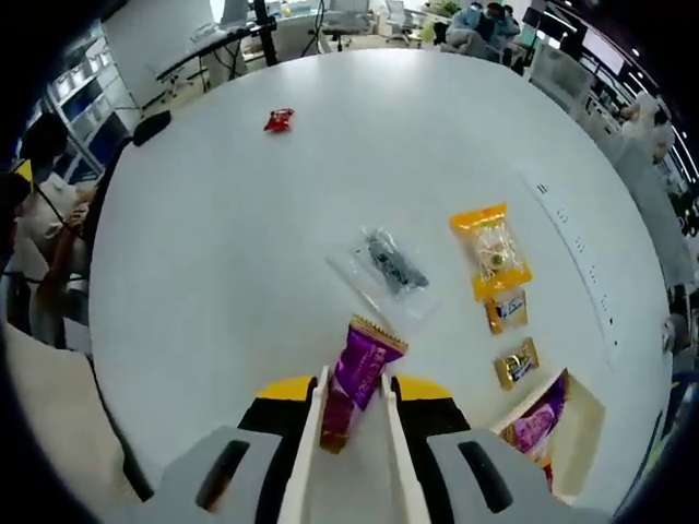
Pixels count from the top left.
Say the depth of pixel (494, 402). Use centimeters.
12.9 cm
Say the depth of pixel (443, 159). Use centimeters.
20.7 cm
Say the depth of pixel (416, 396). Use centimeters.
7.9 cm
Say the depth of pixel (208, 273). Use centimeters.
16.0 cm
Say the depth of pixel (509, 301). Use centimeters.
14.9 cm
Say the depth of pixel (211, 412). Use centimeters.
12.3 cm
